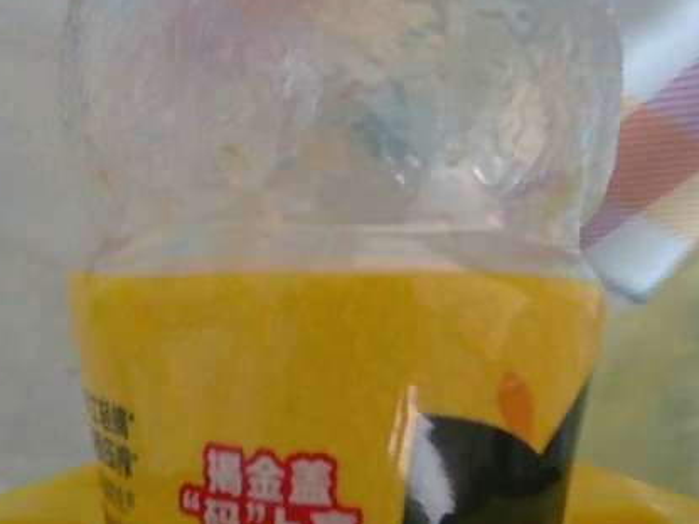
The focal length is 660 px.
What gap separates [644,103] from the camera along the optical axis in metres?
0.51

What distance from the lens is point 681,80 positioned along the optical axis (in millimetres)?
493

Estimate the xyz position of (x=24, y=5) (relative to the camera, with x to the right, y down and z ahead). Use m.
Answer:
(-0.243, -0.191, 0.470)

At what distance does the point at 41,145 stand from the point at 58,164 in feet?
0.06

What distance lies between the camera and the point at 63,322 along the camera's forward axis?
37.5 centimetres

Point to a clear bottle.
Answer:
(341,326)

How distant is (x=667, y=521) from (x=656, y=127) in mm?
522

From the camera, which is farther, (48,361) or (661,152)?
(661,152)

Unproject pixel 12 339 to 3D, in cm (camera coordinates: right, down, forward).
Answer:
(-18.6, 4.3, 35.6)

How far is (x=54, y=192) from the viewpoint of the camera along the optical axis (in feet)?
1.35

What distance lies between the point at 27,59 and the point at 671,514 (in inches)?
19.25

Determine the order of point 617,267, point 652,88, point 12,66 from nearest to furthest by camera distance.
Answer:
point 12,66, point 652,88, point 617,267

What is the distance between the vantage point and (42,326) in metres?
0.37

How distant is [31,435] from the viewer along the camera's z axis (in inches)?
13.33

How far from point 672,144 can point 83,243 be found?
0.46m

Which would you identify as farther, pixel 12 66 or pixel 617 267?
pixel 617 267

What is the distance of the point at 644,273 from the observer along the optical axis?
2.185ft

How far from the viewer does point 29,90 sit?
43.8 cm
